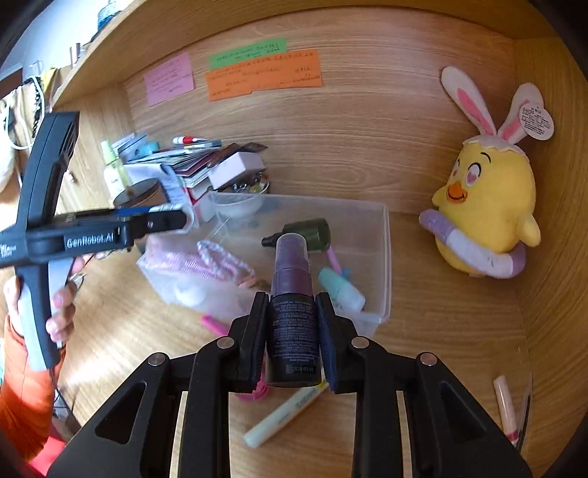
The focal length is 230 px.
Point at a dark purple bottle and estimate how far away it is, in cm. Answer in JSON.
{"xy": [293, 364], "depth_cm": 8.2}
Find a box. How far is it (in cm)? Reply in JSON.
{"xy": [243, 218], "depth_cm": 35.0}
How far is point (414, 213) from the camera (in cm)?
35.6
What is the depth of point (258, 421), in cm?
15.3
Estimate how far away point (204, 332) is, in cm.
23.2
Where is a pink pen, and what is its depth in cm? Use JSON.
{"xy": [215, 325], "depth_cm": 22.8}
